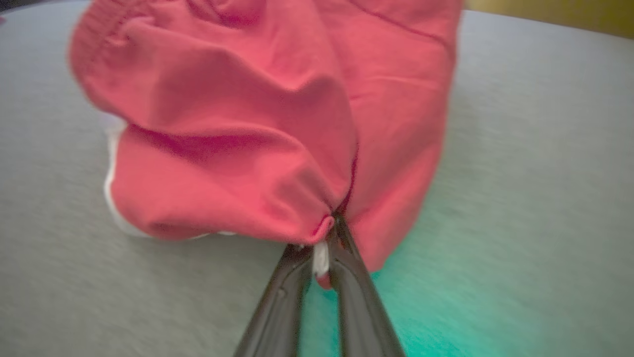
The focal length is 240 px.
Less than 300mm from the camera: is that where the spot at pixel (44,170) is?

yes

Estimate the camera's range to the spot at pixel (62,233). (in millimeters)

Maybe 118mm.

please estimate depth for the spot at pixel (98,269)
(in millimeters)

The spot at pixel (98,269) sits about 109mm away.

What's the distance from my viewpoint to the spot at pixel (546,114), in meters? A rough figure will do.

The depth is 0.15m.

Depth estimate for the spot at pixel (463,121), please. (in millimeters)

Around 146mm.

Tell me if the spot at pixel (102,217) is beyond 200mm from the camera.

no

